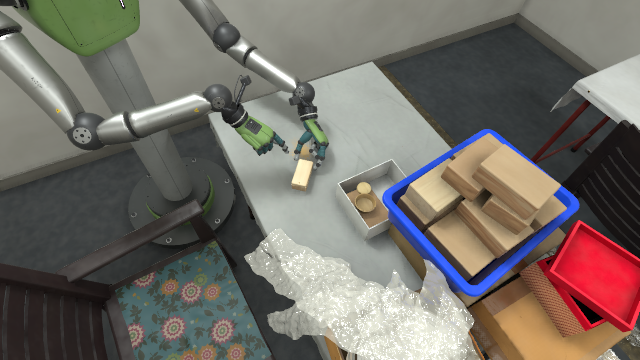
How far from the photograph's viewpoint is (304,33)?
2061 millimetres

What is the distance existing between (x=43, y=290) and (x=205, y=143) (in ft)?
4.15

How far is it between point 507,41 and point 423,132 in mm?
2182

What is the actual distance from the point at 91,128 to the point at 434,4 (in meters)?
2.31

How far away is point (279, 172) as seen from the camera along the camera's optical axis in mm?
1152

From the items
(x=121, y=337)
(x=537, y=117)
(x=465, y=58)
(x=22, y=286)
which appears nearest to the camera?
(x=22, y=286)

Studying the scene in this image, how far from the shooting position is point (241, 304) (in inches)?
47.46

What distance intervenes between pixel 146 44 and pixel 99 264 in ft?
3.53

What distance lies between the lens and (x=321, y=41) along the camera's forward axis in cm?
217.0

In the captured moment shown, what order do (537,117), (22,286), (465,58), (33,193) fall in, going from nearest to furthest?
1. (22,286)
2. (33,193)
3. (537,117)
4. (465,58)

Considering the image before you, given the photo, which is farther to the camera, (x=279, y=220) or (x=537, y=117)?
(x=537, y=117)

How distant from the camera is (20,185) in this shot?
190.5 cm

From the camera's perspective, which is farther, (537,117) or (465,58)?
(465,58)

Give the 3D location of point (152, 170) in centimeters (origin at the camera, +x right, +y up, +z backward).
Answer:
(-72.7, 4.1, -153.0)

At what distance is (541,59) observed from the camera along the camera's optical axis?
2.77 metres

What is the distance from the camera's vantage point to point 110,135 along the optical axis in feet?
2.85

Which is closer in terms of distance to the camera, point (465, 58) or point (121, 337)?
point (121, 337)

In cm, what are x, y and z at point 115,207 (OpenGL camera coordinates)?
(-108.2, -14.5, -186.4)

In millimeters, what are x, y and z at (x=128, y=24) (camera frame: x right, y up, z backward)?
(-546, 443, -1004)

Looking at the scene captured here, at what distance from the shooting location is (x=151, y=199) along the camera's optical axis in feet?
5.72

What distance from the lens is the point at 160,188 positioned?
1.67 meters

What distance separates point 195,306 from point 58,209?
1176 millimetres

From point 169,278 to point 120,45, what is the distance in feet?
2.55
